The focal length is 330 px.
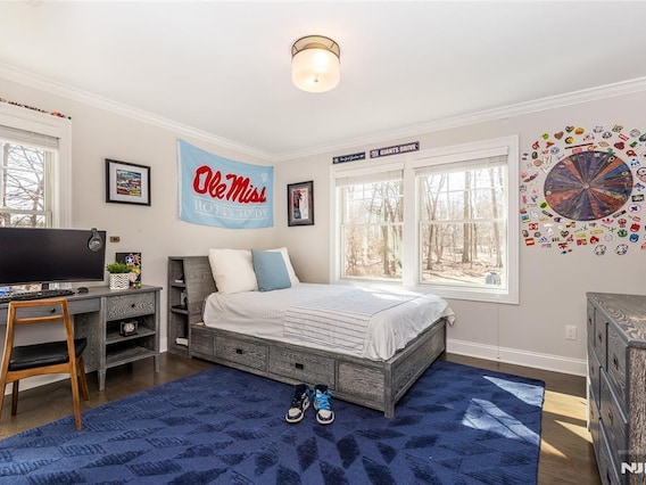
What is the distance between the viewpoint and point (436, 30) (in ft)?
6.73

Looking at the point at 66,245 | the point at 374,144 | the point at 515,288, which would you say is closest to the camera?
the point at 66,245

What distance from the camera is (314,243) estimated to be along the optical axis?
4.60m

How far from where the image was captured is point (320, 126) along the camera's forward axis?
12.4ft

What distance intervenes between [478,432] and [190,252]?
3.27 meters

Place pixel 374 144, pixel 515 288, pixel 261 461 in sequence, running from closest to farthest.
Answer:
pixel 261 461, pixel 515 288, pixel 374 144

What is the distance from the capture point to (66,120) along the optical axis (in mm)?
2863

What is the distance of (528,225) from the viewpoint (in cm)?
316

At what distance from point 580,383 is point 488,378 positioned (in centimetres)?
74

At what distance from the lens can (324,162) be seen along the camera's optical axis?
448cm

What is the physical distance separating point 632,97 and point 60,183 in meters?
4.85

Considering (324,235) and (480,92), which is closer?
(480,92)

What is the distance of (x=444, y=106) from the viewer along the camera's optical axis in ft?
10.5

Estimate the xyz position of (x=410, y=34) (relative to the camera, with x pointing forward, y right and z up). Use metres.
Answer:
(2.09, 0.55, 1.31)

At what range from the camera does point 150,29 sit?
2056 millimetres

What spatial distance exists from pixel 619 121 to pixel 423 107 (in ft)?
5.31

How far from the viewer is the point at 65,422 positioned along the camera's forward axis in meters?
2.17

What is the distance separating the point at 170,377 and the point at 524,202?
11.9 ft

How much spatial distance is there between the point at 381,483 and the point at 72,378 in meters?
1.91

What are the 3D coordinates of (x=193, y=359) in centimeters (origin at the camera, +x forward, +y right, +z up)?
(338, -130, -117)

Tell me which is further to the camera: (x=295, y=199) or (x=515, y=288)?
(x=295, y=199)

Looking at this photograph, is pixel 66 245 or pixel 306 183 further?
pixel 306 183

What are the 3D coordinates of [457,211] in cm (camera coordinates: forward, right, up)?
(363, 147, 34)
